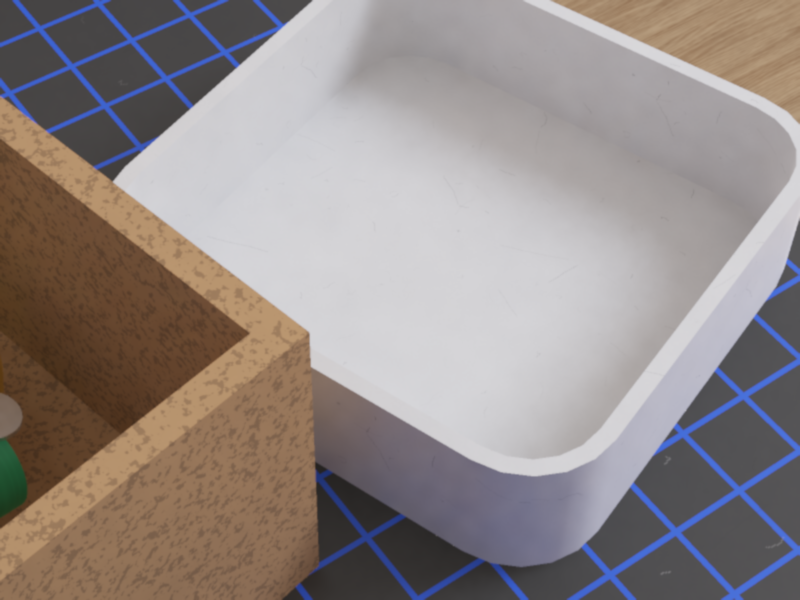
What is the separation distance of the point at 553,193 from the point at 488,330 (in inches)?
2.84

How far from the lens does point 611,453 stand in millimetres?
505

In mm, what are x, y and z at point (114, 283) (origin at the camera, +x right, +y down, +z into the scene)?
(-83, -5, 485)

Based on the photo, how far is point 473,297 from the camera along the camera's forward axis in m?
0.599

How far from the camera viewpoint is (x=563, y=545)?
0.529 m

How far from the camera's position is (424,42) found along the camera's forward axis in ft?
2.210

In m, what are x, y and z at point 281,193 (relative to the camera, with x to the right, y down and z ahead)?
(-0.045, -0.040, 0.630)

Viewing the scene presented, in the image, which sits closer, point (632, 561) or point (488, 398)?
point (632, 561)

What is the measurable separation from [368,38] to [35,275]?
19.6cm

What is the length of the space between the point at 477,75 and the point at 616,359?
0.489ft

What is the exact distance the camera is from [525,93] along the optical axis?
66.1 cm

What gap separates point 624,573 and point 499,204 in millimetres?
161

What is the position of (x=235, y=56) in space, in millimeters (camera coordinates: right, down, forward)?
(-67, -100, 682)

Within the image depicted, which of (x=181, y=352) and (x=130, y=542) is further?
(x=181, y=352)

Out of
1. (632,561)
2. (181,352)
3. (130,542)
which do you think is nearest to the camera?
(130,542)

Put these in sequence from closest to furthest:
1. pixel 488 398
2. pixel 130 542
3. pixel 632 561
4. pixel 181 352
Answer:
pixel 130 542 → pixel 181 352 → pixel 632 561 → pixel 488 398

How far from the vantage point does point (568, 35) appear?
2.053ft

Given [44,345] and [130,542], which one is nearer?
[130,542]

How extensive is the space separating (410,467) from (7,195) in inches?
5.87

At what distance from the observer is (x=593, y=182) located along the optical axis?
0.636 meters

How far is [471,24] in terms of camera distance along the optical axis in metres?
0.653

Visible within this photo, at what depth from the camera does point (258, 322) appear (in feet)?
1.445

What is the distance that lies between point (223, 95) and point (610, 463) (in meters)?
0.195
